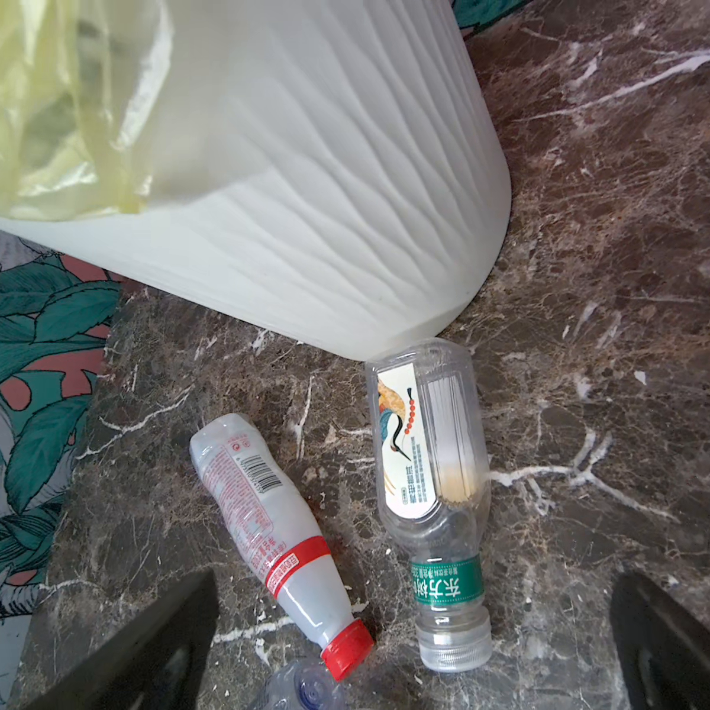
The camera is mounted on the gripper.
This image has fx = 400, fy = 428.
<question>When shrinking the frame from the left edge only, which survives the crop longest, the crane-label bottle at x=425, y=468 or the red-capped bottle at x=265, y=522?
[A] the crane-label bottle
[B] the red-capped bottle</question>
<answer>[A] the crane-label bottle</answer>
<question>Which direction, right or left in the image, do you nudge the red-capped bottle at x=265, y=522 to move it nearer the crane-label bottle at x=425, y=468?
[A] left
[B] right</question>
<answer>[B] right</answer>
